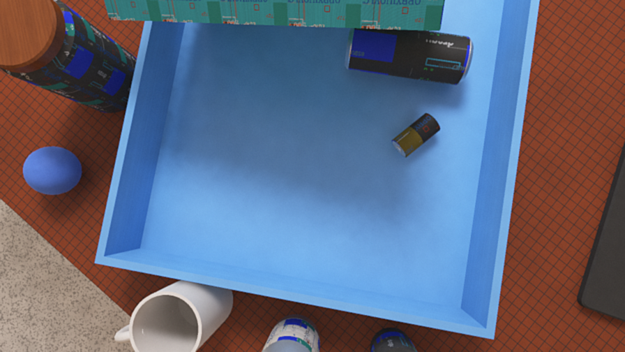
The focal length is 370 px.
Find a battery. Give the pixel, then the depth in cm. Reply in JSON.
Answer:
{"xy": [416, 135], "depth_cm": 41.9}

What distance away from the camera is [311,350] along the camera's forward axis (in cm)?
35.8

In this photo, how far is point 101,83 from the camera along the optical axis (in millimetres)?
397

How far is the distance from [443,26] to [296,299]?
0.358 meters

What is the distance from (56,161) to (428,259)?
0.436m

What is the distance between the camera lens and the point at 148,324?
14.67 inches

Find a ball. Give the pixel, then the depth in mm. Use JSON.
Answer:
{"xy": [52, 170], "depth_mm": 416}

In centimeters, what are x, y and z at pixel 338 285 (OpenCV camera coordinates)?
(3.1, 12.7, 43.6)

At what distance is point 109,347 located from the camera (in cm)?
118.1

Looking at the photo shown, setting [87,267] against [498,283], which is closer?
[498,283]

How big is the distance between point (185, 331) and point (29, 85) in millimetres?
370

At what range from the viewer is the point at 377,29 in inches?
15.96

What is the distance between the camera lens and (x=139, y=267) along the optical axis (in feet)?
1.241

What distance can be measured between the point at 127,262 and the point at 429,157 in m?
0.349

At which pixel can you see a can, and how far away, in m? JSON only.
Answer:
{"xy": [410, 54], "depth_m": 0.401}

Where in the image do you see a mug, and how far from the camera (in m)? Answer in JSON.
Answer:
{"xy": [176, 318], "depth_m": 0.429}

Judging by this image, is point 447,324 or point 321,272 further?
point 321,272

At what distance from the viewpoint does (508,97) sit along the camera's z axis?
0.391 m

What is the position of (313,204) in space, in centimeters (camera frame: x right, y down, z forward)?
(0.1, 3.4, 44.5)

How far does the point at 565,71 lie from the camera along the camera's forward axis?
444 millimetres
